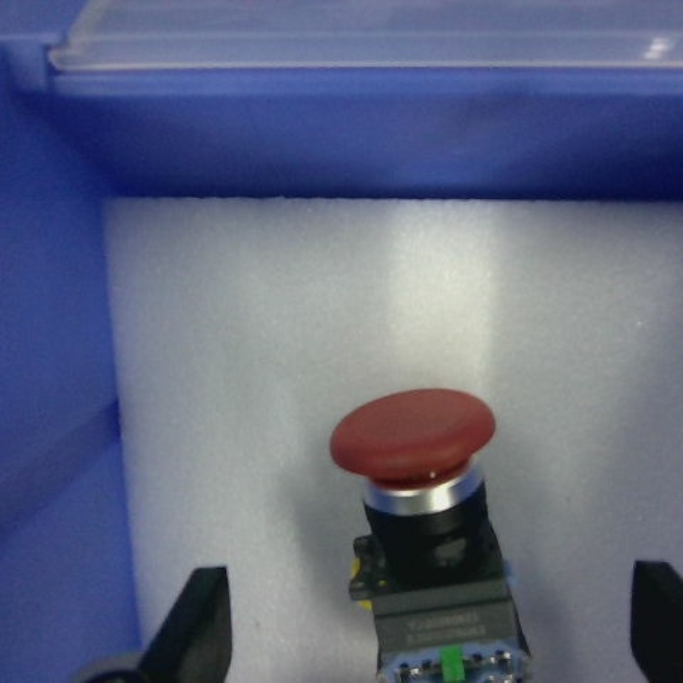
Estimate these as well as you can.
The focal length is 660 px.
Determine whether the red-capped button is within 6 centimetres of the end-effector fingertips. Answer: yep
